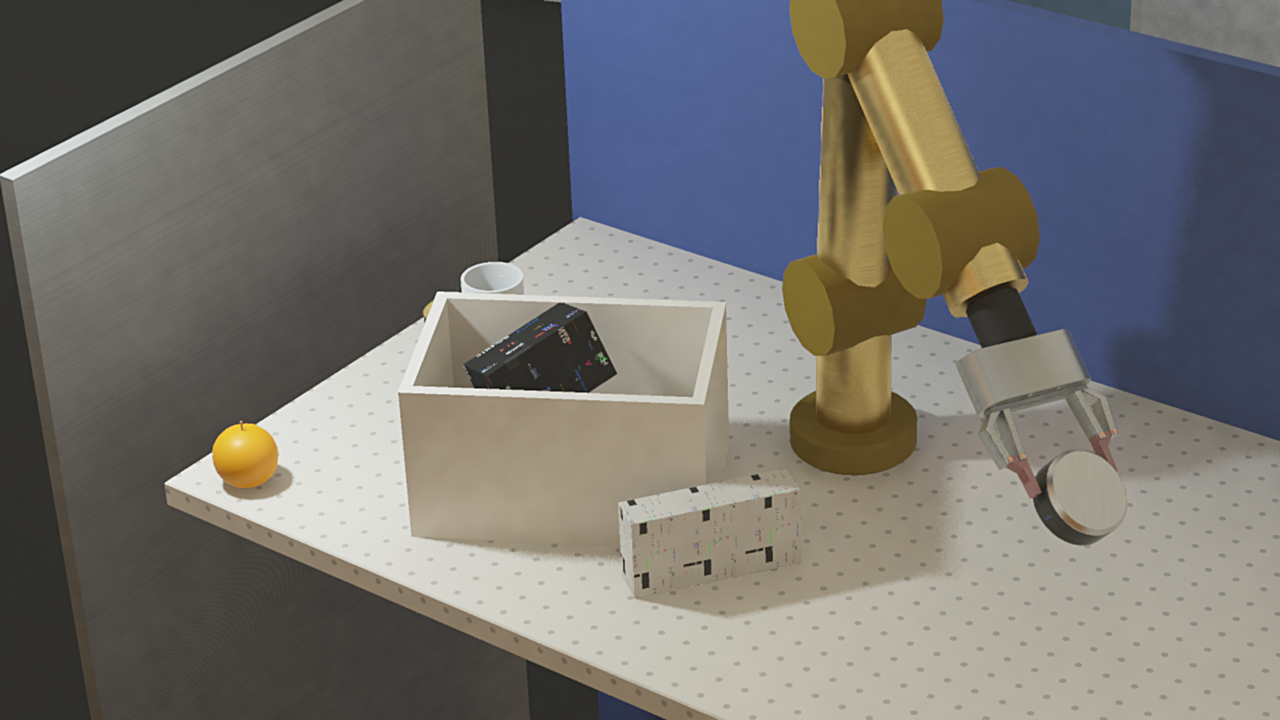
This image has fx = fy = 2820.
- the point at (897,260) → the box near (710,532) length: 0.32 m
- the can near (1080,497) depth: 2.56 m
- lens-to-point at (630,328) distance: 2.89 m
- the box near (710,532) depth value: 2.72 m
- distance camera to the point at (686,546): 2.71 m
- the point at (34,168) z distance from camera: 2.87 m
